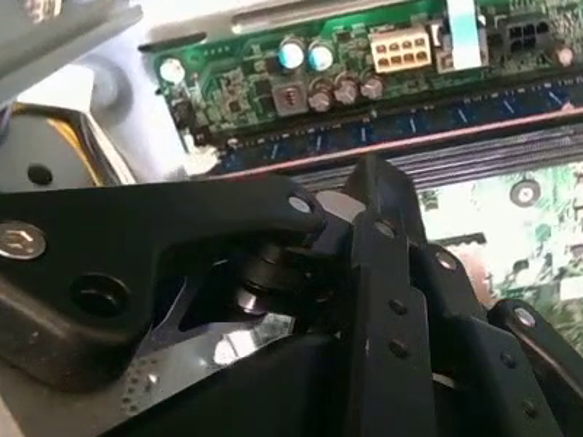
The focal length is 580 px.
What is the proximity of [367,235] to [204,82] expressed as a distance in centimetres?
11.9

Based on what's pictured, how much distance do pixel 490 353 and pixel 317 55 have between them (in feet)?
0.419

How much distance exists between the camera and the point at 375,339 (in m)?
0.081

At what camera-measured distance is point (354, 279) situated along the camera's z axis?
96mm

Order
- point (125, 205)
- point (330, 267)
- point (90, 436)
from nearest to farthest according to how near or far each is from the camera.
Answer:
point (90, 436)
point (125, 205)
point (330, 267)

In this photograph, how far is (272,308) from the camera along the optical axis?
110 mm

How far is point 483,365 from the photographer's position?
8.5cm

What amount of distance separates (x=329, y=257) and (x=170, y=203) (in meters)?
0.033

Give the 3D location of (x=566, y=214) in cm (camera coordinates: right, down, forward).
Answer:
(11.0, -0.2, 22.0)

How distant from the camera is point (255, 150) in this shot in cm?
19.6

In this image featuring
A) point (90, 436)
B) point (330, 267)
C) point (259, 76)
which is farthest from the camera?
point (259, 76)

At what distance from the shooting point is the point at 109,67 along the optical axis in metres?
0.218

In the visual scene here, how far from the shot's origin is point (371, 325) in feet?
0.272

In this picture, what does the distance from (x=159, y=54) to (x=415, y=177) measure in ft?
0.331

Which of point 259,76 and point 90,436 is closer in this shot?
point 90,436

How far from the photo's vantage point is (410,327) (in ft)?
0.286

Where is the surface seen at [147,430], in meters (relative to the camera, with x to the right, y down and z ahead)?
(-0.015, 0.023, 0.064)

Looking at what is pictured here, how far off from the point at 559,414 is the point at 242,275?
62 mm

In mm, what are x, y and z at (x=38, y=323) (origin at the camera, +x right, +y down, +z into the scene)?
(-27, 11, 66)

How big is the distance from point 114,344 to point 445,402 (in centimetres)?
4.8

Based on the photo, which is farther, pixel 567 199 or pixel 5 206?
pixel 567 199

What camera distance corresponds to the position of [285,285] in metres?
0.110
